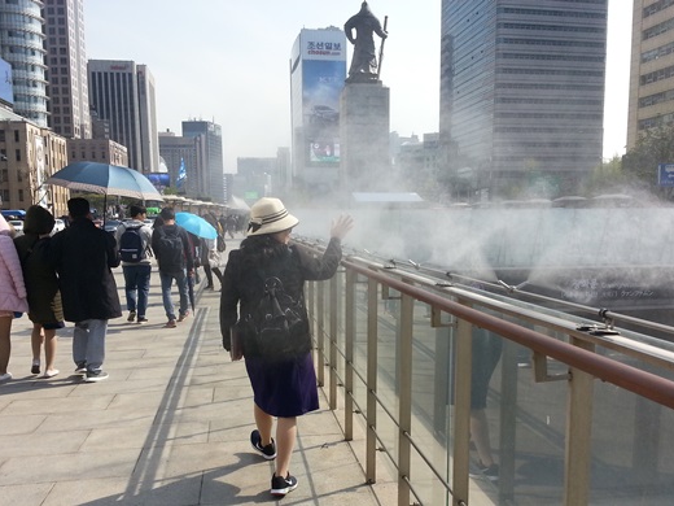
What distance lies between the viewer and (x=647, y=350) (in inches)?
50.7

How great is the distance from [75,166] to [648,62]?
76.4 m

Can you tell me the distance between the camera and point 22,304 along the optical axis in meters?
4.72

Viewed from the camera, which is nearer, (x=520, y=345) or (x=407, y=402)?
(x=520, y=345)

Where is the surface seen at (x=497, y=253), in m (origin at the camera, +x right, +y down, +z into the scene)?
(5.02, 0.02, 17.23)

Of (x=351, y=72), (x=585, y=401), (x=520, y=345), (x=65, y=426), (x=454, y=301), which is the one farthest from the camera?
(x=351, y=72)

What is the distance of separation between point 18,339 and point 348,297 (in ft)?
16.6

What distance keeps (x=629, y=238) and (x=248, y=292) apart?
16.6 m

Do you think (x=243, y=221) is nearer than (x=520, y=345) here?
No

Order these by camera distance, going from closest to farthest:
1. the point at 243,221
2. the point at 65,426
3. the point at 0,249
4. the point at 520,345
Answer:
the point at 520,345, the point at 65,426, the point at 0,249, the point at 243,221

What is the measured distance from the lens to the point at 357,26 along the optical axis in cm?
4660

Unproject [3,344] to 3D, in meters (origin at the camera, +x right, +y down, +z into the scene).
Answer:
(-2.90, 0.80, 4.93)

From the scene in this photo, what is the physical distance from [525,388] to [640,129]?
7760 cm

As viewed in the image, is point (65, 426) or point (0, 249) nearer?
point (65, 426)

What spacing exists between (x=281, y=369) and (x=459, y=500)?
1.13 metres

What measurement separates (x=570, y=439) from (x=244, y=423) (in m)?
2.92

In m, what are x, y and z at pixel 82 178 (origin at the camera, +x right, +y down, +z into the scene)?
(-3.02, -0.89, 6.70)

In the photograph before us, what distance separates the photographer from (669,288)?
16706mm

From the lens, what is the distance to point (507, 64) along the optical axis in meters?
52.6

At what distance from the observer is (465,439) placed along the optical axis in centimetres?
196

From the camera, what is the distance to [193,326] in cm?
743

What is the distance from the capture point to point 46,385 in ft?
15.9

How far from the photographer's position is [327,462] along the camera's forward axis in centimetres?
323
